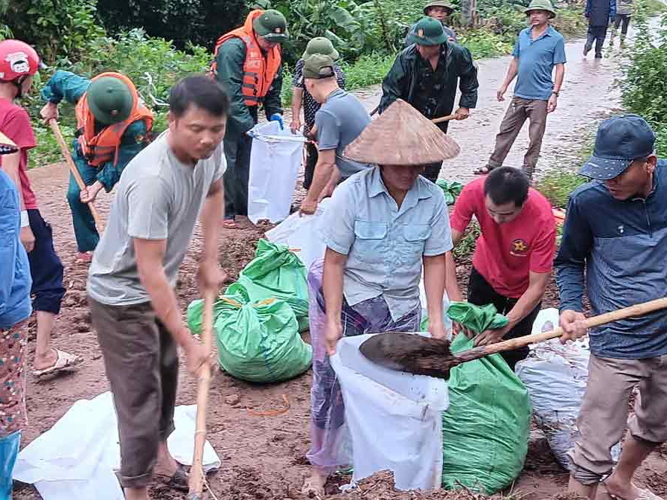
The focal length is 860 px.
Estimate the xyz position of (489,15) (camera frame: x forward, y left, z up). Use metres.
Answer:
(20.31, -3.70, 5.56)

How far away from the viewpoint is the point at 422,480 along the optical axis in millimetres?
3205

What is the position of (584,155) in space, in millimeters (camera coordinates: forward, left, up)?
(9111, -2672, 1001)

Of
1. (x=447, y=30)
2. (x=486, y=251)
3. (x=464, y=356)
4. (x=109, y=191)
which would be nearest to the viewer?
(x=464, y=356)

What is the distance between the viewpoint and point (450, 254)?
3.63 m

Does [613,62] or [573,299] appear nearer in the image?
[573,299]

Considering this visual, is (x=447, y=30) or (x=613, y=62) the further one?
(x=613, y=62)

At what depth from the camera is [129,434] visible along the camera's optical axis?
3.13 m

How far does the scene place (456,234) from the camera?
13.0 feet

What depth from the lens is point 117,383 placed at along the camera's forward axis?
10.2 ft

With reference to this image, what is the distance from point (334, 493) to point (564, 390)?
1139 mm

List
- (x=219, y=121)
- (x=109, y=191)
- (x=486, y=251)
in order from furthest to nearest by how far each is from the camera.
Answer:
(x=109, y=191)
(x=486, y=251)
(x=219, y=121)

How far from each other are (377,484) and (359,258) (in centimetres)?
83

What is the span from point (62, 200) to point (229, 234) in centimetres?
172

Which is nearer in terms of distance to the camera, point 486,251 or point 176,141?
point 176,141

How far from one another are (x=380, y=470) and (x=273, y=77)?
166 inches

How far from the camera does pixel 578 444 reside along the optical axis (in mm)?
3379

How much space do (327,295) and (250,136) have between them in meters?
3.62

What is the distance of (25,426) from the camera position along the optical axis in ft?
12.5

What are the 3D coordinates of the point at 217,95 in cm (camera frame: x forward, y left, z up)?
(272, 36, 49)

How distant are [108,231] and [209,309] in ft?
1.73

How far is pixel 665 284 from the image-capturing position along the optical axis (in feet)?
10.4

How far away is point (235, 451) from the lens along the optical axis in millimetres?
3980
